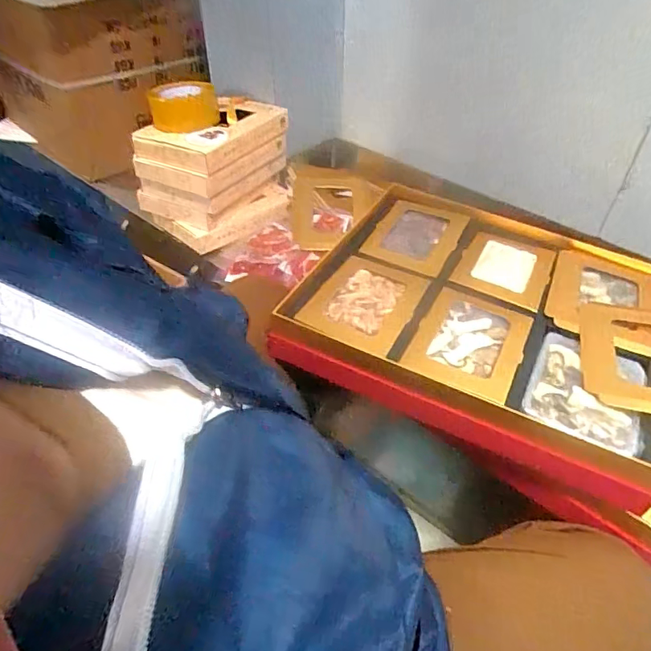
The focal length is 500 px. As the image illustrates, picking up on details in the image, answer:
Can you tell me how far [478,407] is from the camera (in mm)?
574

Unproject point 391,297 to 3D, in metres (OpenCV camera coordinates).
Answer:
(0.094, -0.039, 0.715)

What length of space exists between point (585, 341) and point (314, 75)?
0.718m

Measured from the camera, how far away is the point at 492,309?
706mm

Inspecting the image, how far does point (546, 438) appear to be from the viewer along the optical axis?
551mm

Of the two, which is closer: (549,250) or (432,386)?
(432,386)

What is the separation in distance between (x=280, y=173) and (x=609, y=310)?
69.0 centimetres

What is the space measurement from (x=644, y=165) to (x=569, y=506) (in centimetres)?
60.7

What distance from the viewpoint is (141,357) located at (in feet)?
0.625

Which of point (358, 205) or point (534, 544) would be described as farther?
point (358, 205)

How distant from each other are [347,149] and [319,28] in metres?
0.344

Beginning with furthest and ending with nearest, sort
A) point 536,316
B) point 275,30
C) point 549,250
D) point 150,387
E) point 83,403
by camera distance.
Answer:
point 275,30
point 549,250
point 536,316
point 150,387
point 83,403

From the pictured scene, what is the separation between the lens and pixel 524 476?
23.79 inches

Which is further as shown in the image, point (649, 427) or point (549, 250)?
point (549, 250)

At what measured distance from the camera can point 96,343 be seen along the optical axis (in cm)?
18.5

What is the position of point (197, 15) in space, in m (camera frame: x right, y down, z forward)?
(-0.267, -0.645, 1.048)

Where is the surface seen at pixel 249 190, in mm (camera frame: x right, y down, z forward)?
(-151, -268, 1003)

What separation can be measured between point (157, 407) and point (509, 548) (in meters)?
0.475

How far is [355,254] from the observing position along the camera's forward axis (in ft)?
2.554

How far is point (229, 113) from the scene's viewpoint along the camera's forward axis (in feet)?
3.255

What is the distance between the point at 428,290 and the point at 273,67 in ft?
1.972

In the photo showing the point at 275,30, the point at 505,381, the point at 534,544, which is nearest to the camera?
the point at 534,544

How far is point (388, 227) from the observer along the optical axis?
84.0 cm
